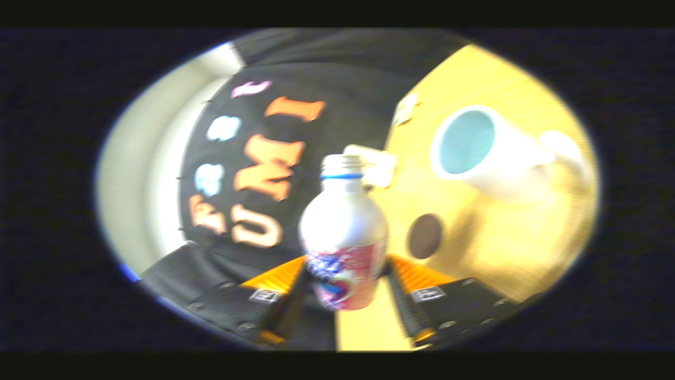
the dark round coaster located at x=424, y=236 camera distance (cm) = 27.6
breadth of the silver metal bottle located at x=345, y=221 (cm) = 6.0
